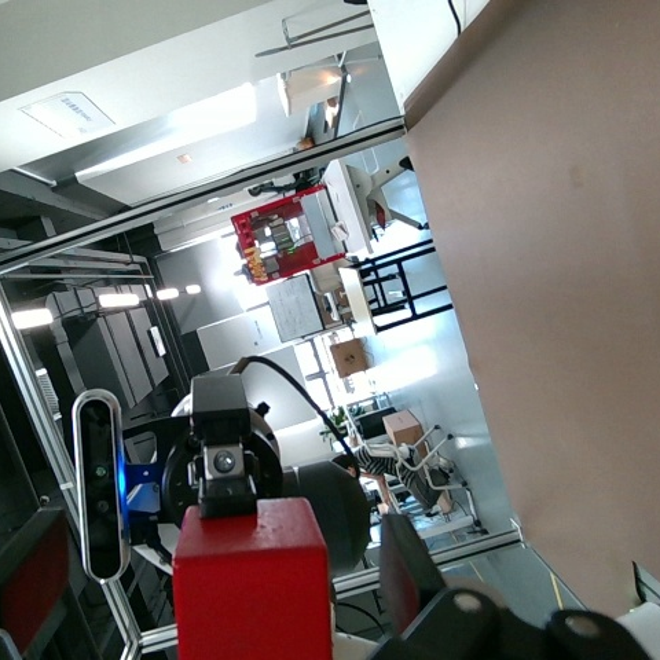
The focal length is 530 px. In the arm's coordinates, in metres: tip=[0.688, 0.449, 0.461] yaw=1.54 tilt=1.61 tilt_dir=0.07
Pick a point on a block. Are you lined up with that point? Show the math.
Block: pixel (250, 578)
Spot straight below the gripper: (229, 526)
Gap right in the image ≈ 0.013 m
Gap up in the image ≈ 0.010 m (measured parallel to the ground, though from here the point appears below the landing spot)
Image right, in the arm's axes = (cos(yaw), sin(yaw)) = (cos(1.54), sin(1.54)) = (0.031, 1.000)
Image up, in the arm's axes = (-sin(yaw), cos(yaw)) = (-1.000, 0.031)
Move = gap right × image right + gap up × image up = 0.013 × (0.031, 1.000) + 0.010 × (-1.000, 0.031) = (-0.010, 0.013) m
Goal = tip + move = (0.688, 0.449) + (-0.010, 0.013) = (0.678, 0.462) m
Distance to move = √((-0.010)² + 0.013²) = 0.016 m
Lined up (within 0.02 m)? 0.016 < 0.02, so yes
